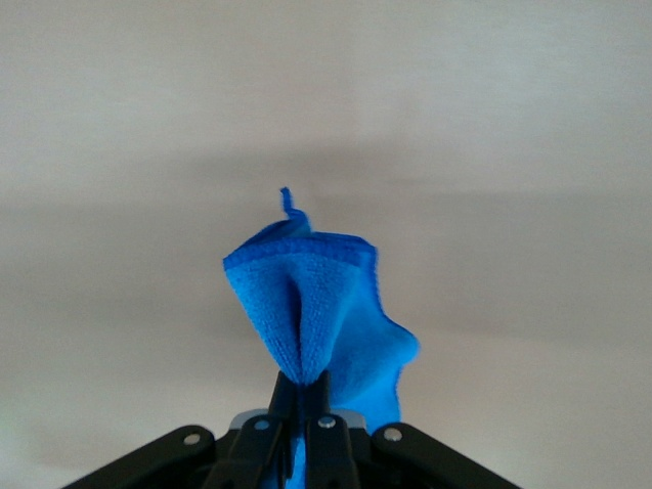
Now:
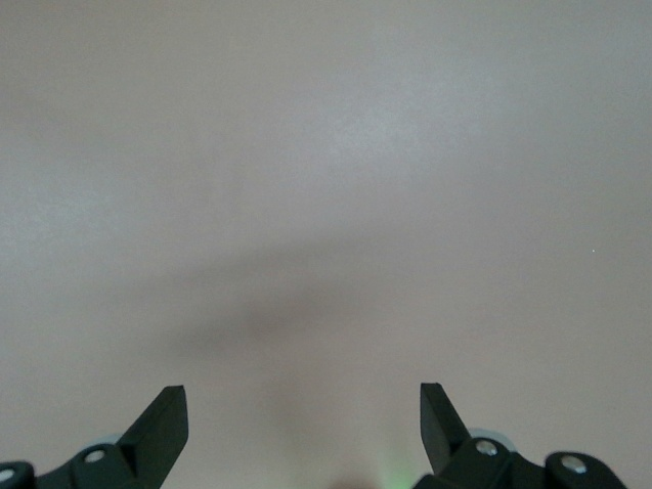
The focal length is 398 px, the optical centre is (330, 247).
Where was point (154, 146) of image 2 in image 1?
[286, 36]
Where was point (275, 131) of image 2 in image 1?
[506, 43]
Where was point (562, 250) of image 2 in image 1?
out of view
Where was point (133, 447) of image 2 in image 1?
on the gripper
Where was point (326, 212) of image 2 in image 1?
[548, 204]
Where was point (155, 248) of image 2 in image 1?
[257, 201]
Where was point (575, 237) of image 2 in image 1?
out of view
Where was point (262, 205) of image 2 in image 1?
[443, 170]
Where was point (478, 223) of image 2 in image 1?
out of view
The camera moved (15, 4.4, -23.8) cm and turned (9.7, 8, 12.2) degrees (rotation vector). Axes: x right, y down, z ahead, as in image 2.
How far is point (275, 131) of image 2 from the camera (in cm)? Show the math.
Match in image 1: (506, 43)
Lens distortion: small
With the camera's turn undone = (506, 43) rotated by (-9.7, -8, -12.2) degrees = (399, 105)
Shift in x = 399 - 275 = 124 px
Pixels from centre = 399 - 330 = 69 px
Depth = (focal length * move right - pixels from centre * move ahead) / shift = (398 * 15 - 69 * (-23.8)) / 124 = (5970 - (-1642.2)) / 124 = 7612.2 / 124 = 61.4 cm
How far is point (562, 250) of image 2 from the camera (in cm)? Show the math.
Match in image 1: out of view, so can't triangulate
Estimated depth ~ 62.9 cm
